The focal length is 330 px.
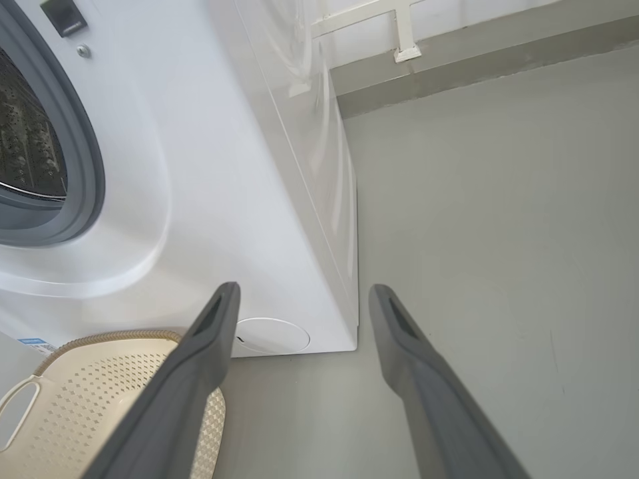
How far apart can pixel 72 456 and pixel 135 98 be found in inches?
20.52

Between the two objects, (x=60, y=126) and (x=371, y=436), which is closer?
(x=60, y=126)

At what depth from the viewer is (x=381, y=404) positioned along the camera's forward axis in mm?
396

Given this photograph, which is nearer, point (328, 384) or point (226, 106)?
point (226, 106)

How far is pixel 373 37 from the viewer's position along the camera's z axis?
2.903 ft

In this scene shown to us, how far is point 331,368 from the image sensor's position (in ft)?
1.45

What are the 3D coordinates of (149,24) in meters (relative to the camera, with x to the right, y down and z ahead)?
(-0.092, -0.117, 0.167)

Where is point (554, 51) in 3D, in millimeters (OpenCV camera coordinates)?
(567, -454, 808)

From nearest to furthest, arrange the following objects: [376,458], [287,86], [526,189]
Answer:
[287,86]
[376,458]
[526,189]

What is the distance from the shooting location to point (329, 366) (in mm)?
447

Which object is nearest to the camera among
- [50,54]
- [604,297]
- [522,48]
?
[50,54]

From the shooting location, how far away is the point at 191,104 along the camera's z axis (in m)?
0.20

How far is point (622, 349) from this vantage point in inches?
14.45

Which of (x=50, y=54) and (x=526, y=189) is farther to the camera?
(x=526, y=189)

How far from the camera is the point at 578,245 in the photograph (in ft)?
1.55

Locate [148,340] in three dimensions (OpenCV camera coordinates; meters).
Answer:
(-0.225, 0.134, 0.413)

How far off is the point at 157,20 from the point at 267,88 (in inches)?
3.48

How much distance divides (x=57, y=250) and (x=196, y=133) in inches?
10.50

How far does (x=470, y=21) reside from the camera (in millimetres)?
912

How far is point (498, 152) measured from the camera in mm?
662

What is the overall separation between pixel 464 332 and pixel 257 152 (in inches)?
13.97

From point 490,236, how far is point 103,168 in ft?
1.71

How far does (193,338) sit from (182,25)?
17.2 cm
